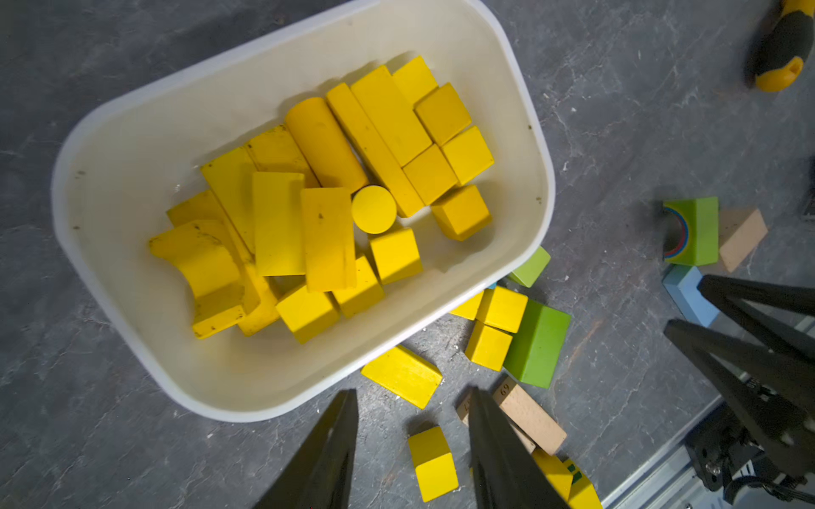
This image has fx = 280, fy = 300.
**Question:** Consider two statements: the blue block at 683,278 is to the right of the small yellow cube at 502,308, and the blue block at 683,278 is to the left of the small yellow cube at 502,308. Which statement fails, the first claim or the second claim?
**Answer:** the second claim

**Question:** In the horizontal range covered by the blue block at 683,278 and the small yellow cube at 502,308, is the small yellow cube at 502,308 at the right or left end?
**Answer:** left

